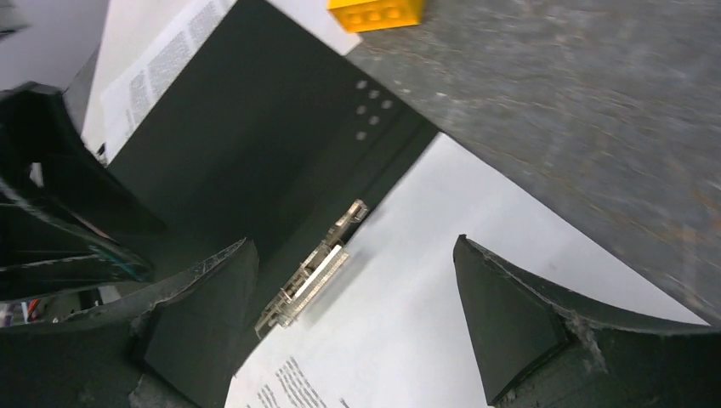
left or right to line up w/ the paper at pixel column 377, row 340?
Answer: right
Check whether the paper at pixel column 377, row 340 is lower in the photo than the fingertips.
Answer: yes
